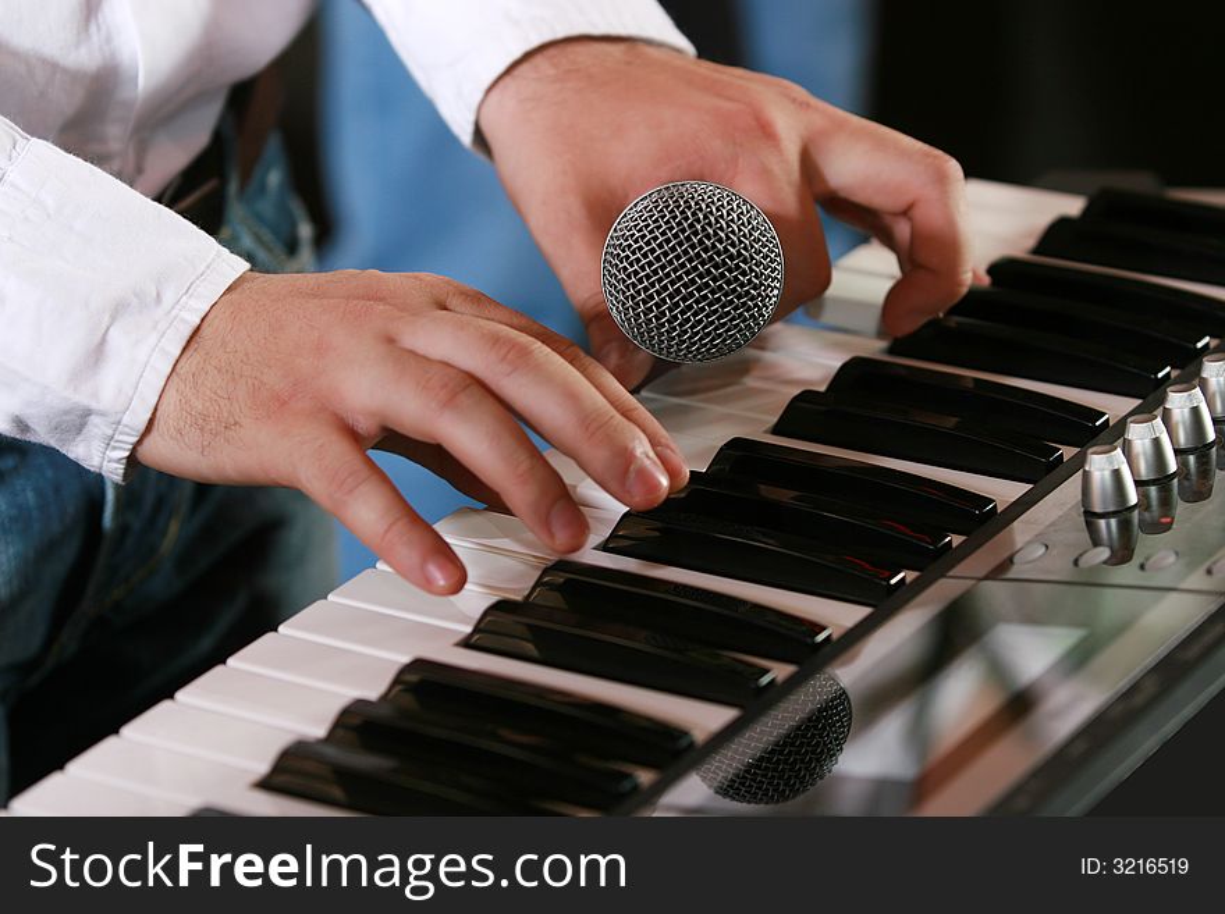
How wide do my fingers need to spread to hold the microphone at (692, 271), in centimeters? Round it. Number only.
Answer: 5
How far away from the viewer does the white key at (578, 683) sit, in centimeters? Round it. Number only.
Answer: 69
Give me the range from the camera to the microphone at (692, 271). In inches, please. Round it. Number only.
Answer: 30
